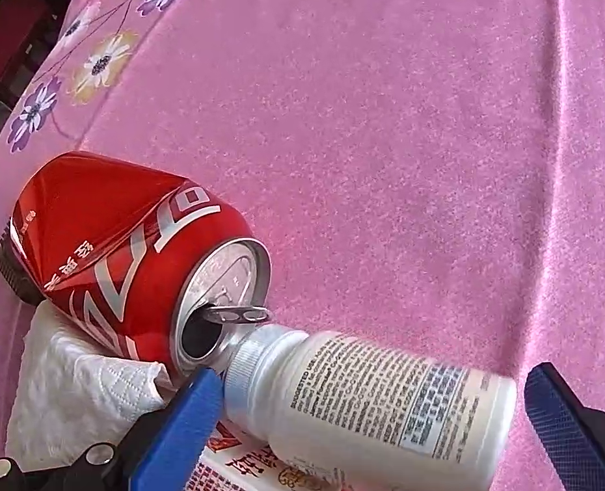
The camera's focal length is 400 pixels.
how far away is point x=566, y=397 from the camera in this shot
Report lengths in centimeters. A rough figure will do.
8 cm.
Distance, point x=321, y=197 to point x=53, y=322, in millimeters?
123 mm.
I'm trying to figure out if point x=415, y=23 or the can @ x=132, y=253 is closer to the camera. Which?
The can @ x=132, y=253.
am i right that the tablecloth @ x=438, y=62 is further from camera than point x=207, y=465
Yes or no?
Yes.
